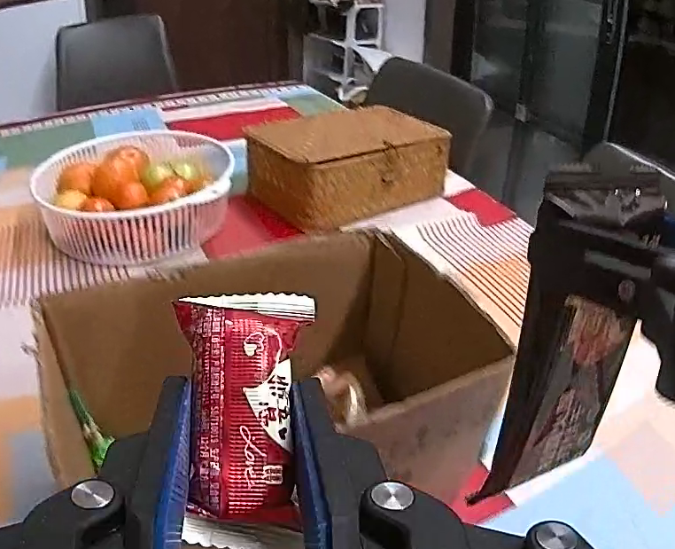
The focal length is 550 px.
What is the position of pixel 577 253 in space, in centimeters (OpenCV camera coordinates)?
(6.6, -0.5, 13.9)

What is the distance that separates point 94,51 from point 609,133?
1.63 metres

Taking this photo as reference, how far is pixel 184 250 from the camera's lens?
0.61 m

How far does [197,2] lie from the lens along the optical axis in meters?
2.22

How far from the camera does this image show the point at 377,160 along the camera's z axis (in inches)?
26.32

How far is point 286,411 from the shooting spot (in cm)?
11.8

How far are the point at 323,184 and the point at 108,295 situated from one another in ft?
1.23

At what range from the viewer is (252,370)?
0.12 m

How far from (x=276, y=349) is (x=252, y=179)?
0.62m

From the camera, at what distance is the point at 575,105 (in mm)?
1586

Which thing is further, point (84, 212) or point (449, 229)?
point (449, 229)

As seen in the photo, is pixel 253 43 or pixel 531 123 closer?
pixel 531 123

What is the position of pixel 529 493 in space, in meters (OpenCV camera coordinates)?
(0.150, 0.163, 0.372)

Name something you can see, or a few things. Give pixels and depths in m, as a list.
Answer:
- open cardboard box (434, 363): 0.352 m
- wicker box (345, 168): 0.644 m
- red snack packet (244, 416): 0.114 m
- cracker packet (567, 363): 0.156 m

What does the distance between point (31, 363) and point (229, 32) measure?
2.30m

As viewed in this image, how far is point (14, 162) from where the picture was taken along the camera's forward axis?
0.82 metres

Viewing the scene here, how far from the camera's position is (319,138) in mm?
685

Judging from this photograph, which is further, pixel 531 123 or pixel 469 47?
pixel 469 47
